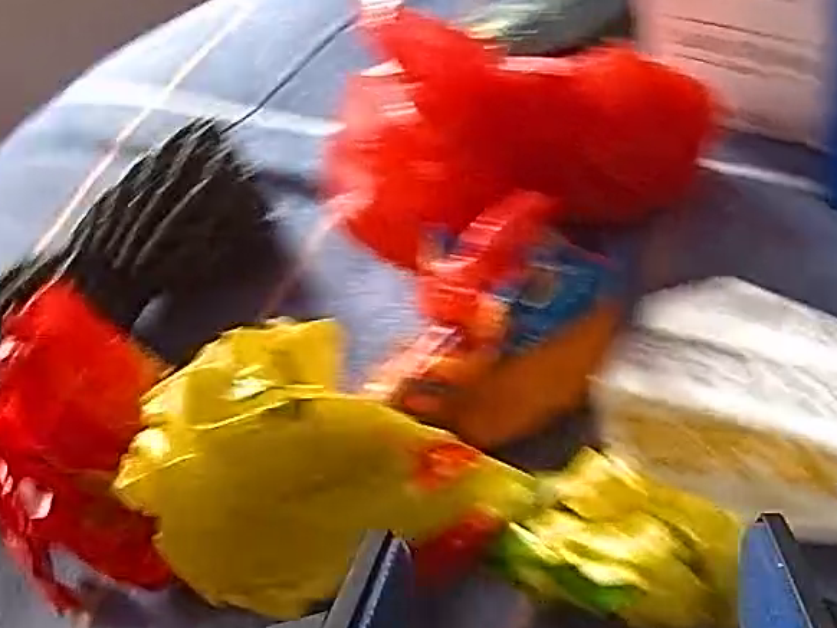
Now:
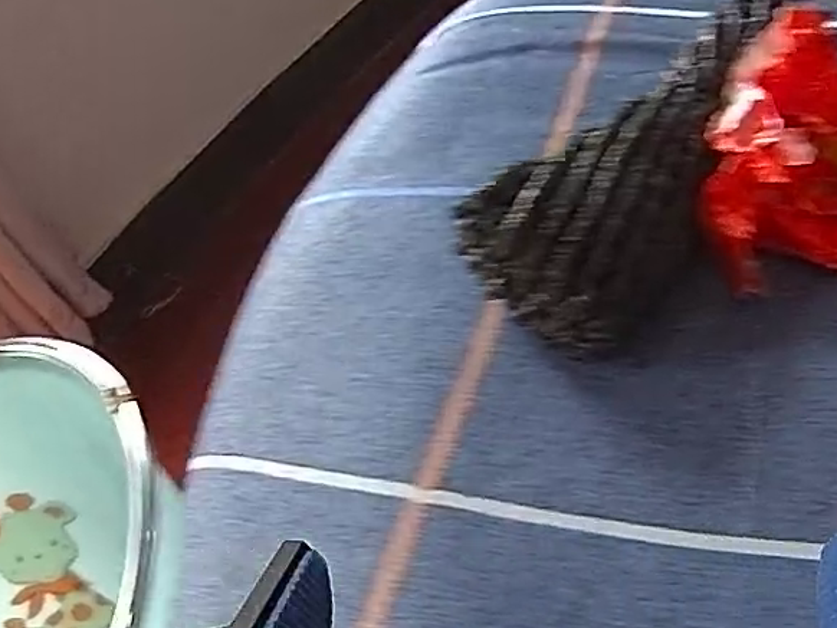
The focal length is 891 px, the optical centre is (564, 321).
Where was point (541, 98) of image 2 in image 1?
[48, 203]
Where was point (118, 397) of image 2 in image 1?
out of view
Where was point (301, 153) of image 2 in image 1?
hidden
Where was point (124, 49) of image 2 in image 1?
[60, 1]
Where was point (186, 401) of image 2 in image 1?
hidden
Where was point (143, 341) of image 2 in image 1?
hidden
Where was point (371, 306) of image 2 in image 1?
out of view
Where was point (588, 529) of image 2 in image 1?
out of view
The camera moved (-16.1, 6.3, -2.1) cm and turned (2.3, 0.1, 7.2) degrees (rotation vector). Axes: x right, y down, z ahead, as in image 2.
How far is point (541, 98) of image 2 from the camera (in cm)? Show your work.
Same point in image 1: (48, 203)
Lens distortion: too large to triangulate
Depth by eye ≈ 27.3 cm
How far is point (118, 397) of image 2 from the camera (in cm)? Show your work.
Same point in image 1: out of view, so can't triangulate
Depth by eye ≈ 25.3 cm
